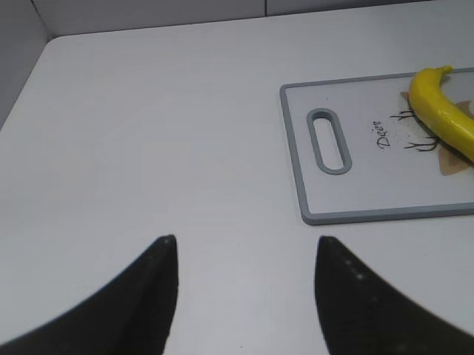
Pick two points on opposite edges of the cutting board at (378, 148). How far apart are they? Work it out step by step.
Real span ≈ 17.6 cm
Opposite edges: (291, 157), (443, 143)
Span in pixels = √((443 - 291)² + (157 - 143)²) = 153 px
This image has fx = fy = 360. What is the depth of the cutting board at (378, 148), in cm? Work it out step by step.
Distance = focal length · real span / span in pixels = 360 · 17.6 / 153 = 41.4 cm
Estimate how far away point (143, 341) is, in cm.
8.5
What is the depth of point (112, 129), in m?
0.492
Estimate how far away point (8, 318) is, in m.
0.338
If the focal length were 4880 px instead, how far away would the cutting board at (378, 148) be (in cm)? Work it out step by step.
Distance = focal length · real span / span in pixels = 4880 · 17.6 / 153 = 561.4 cm
